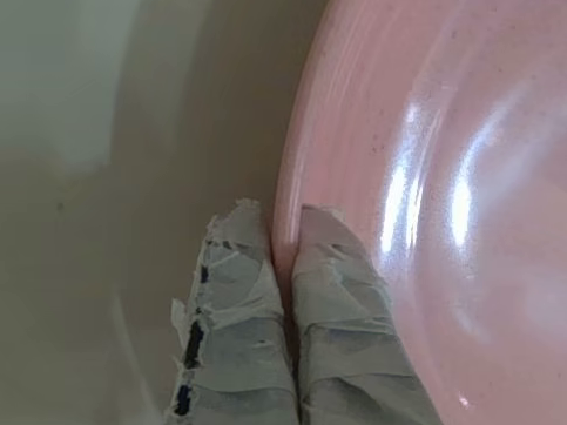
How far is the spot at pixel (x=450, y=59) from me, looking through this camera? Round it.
0.16 m
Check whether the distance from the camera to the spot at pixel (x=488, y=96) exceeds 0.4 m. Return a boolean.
false
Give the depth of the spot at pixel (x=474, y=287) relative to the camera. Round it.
0.18 m
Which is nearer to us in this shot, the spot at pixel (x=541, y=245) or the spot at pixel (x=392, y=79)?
the spot at pixel (x=392, y=79)
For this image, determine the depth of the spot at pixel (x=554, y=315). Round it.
0.19 m
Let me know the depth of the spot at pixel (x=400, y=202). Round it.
0.17 m
